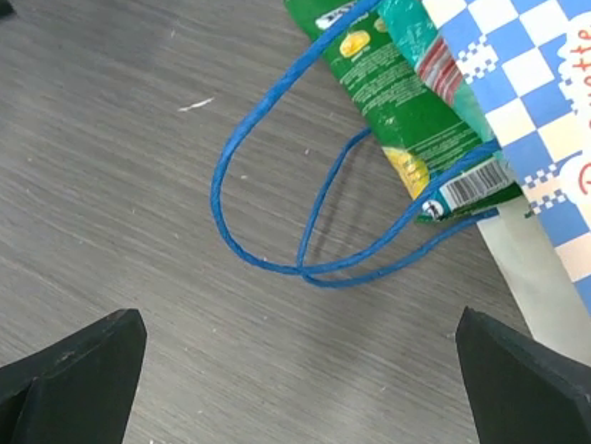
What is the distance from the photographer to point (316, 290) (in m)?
0.330

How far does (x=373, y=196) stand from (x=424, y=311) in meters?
0.074

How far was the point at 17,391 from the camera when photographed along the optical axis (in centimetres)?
8.8

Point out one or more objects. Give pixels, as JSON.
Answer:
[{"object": "blue cord handles", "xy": [217, 193]}]

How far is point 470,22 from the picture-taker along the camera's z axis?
0.187 m

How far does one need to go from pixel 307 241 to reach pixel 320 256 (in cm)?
3.2

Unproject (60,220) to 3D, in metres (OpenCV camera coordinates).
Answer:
(-0.159, -0.001, 0.383)

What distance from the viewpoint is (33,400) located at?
0.298 feet

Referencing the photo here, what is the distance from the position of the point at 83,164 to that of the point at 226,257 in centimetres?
12.5

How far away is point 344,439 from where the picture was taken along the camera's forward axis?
30.8 centimetres

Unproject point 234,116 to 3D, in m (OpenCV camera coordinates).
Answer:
(-0.039, -0.067, 0.366)

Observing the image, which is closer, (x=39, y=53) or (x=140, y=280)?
(x=140, y=280)

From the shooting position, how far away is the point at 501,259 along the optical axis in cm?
30.6

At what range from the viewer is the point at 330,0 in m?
0.336

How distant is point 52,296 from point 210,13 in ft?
0.712

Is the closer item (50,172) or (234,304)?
(234,304)

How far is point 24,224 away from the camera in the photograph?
389mm

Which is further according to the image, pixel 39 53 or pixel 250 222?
pixel 39 53
